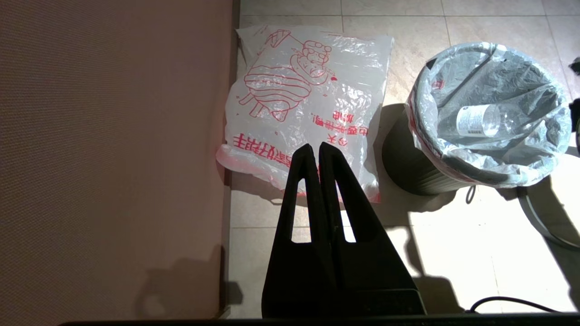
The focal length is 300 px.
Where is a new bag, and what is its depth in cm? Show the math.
Pixel: (299, 100)
Opposite edges: (227, 99), (378, 118)
Size in the image = √((378 − 227)² + (118 − 99)²) = 152 px
Actual size ≈ 36.6 cm
Depth = focal length × actual size / size in the image = 300 × 36.6 / 152 = 72.2 cm
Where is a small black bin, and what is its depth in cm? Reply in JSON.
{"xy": [407, 165], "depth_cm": 66.7}
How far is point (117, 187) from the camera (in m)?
0.263
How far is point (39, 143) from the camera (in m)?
0.184
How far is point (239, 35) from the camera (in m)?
0.838
